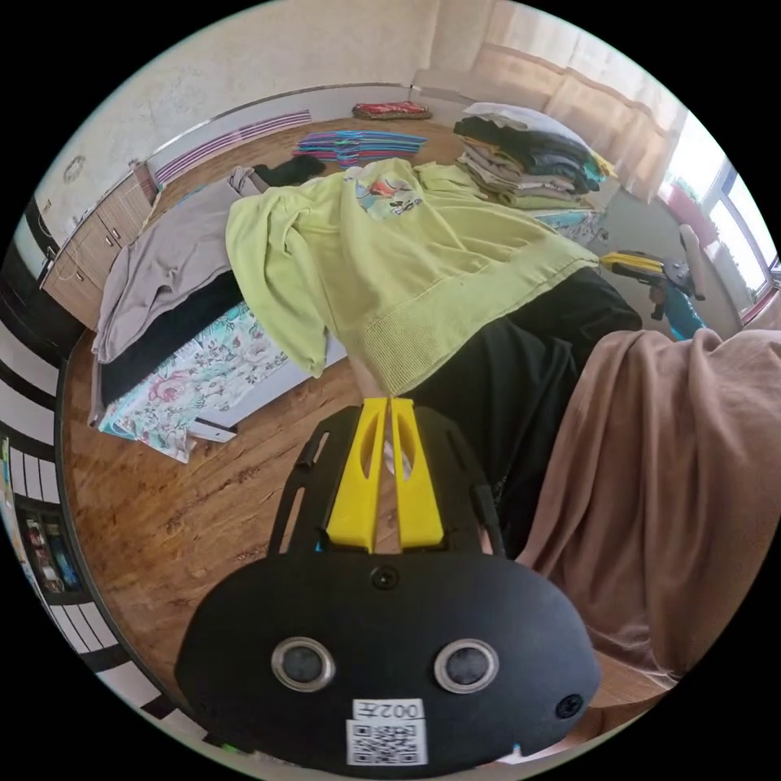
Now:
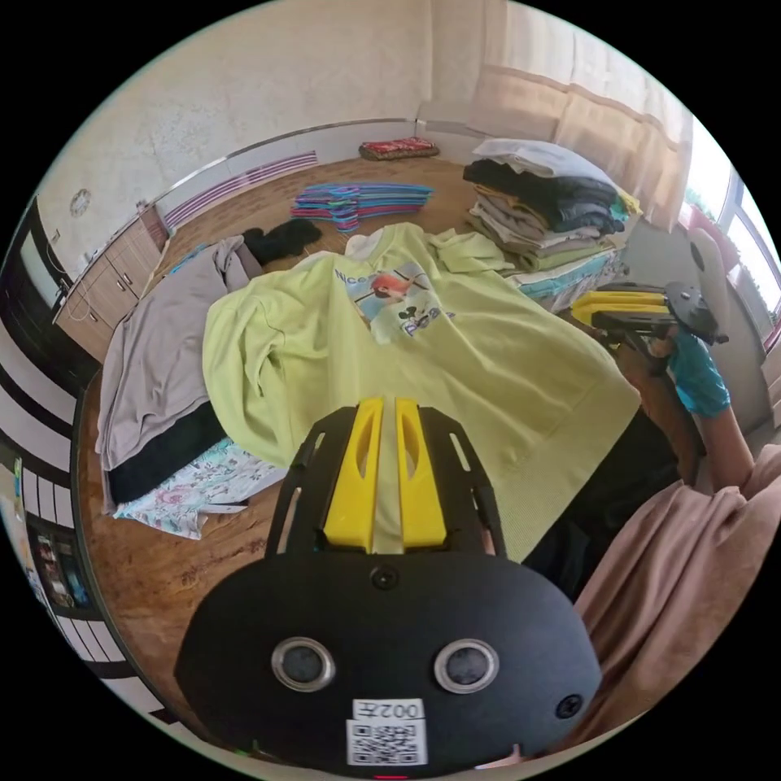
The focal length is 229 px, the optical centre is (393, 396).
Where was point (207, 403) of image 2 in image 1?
[226, 272]
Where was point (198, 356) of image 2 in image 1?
[217, 241]
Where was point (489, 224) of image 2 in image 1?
[474, 169]
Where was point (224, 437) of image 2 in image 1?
[238, 303]
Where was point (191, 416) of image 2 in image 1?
[205, 290]
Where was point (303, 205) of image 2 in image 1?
[306, 147]
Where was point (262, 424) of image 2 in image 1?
[275, 285]
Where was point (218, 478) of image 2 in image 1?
[217, 367]
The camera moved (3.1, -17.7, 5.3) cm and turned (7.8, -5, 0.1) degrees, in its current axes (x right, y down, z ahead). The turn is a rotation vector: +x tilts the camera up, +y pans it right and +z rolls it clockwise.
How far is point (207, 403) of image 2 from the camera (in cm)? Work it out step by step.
Match in image 1: (226, 272)
Lens distortion: too large to triangulate
Depth by eye: about 28.8 cm
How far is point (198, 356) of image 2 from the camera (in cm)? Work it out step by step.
Match in image 1: (217, 241)
Lens distortion: too large to triangulate
Depth by eye: about 30.3 cm
